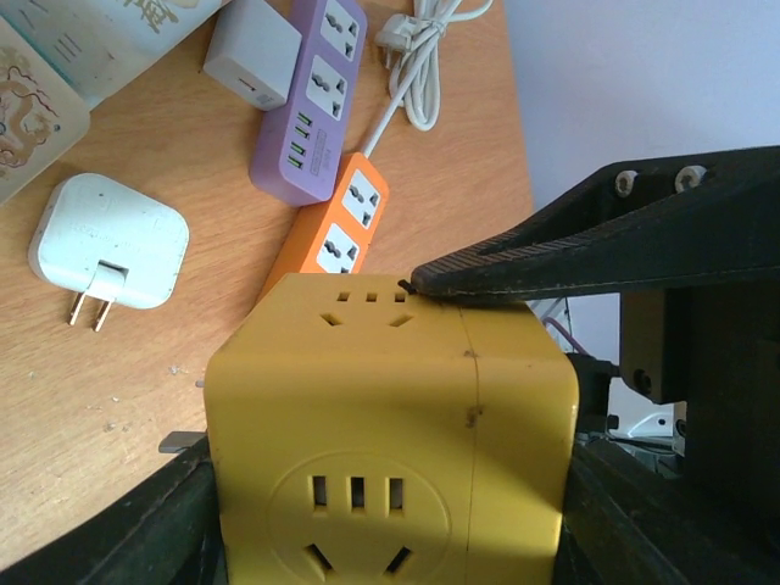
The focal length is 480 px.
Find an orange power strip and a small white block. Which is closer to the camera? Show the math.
Orange power strip: pixel (335, 226), depth ≈ 33.3 cm
Small white block: pixel (250, 55), depth ≈ 28.2 cm
Depths: 28.2 < 33.3
Closer: small white block
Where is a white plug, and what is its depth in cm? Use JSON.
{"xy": [110, 238], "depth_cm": 23.2}
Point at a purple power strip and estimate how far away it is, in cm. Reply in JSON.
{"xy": [312, 104], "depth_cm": 31.8}
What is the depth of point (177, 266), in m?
0.259
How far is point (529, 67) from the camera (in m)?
0.677
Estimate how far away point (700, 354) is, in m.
0.130
